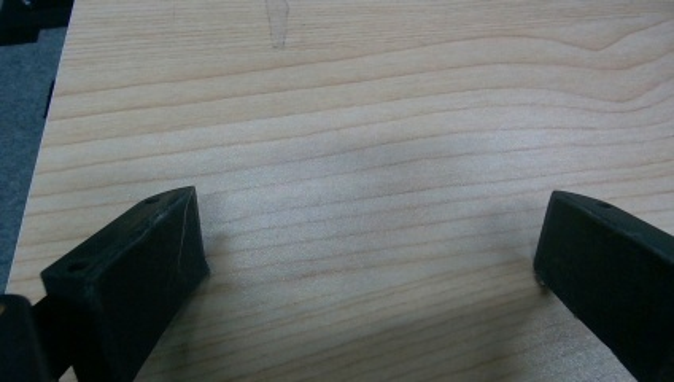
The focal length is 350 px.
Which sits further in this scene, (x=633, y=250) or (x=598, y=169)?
(x=598, y=169)

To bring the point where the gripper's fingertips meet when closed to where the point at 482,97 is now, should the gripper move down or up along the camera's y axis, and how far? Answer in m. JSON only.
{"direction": "up", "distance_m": 0.041}

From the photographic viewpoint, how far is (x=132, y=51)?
13.2 centimetres

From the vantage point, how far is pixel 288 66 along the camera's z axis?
0.129 metres

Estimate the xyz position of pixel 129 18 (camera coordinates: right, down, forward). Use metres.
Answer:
(-0.085, -0.071, 0.140)

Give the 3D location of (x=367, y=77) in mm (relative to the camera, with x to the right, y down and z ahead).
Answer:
(11, -42, 127)

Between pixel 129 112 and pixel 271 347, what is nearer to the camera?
pixel 271 347

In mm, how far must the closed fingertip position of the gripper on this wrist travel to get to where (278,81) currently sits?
58

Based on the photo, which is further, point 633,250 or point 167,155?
point 167,155

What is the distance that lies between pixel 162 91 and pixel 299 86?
50mm

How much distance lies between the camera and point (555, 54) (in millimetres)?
132

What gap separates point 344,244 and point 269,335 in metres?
0.032

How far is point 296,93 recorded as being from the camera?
124 millimetres

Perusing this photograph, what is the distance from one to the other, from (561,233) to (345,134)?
68 mm

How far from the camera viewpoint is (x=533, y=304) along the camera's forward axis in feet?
0.309

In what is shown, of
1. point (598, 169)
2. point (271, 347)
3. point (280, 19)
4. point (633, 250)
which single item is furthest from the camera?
point (280, 19)

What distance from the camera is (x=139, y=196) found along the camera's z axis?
0.353ft

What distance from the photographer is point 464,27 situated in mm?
137

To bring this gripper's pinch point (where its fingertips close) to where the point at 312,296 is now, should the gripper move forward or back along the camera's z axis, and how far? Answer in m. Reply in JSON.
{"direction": "back", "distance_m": 0.018}

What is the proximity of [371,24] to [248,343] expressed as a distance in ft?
0.402

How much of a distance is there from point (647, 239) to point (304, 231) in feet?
0.254

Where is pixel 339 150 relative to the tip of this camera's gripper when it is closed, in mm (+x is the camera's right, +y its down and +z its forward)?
(-9, -21, 1)

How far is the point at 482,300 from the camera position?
95 millimetres

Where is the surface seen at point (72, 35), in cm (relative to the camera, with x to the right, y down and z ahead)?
(-10.5, -6.2, 13.6)

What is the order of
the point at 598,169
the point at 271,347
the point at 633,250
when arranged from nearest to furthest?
the point at 633,250 → the point at 271,347 → the point at 598,169

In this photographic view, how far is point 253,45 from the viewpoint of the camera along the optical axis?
5.26 inches

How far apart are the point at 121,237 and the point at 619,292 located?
0.094 m
